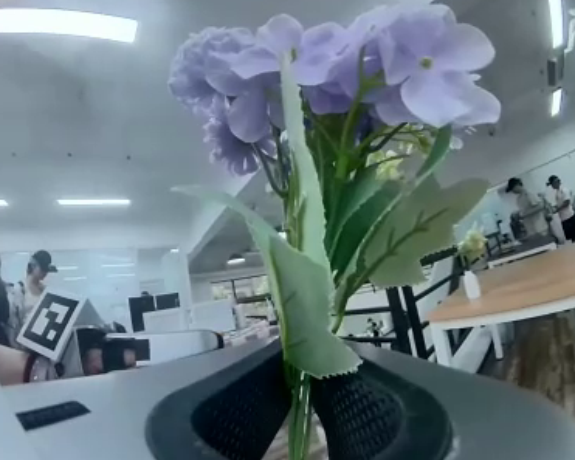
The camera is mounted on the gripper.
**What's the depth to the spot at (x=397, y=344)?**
112.2 cm.

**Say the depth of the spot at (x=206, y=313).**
170.7 cm.

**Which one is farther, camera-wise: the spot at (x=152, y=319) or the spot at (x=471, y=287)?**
The spot at (x=152, y=319).

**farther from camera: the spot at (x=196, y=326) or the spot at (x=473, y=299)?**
The spot at (x=196, y=326).

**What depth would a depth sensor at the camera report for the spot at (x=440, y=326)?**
83.6 cm.

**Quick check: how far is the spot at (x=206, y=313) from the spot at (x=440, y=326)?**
154.9 cm.

